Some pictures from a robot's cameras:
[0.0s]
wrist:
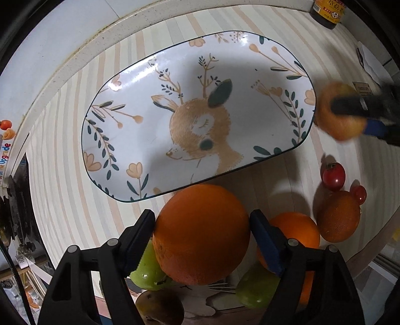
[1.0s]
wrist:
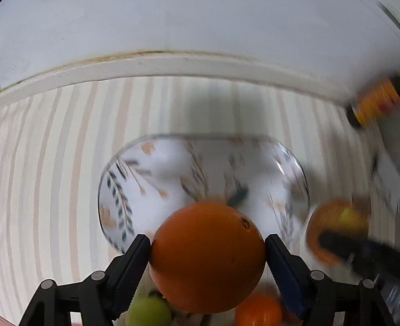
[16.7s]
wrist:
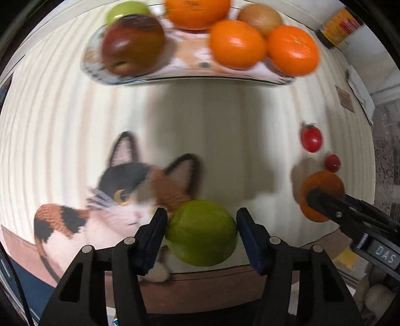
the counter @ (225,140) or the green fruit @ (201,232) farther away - The counter.
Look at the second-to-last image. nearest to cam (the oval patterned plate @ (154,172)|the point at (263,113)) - The oval patterned plate @ (154,172).
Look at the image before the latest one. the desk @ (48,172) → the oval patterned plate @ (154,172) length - 7.5 inches.
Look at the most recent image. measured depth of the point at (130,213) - 5.3 inches.
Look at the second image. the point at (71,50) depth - 8.2 inches.
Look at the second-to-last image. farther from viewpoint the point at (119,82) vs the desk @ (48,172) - The point at (119,82).
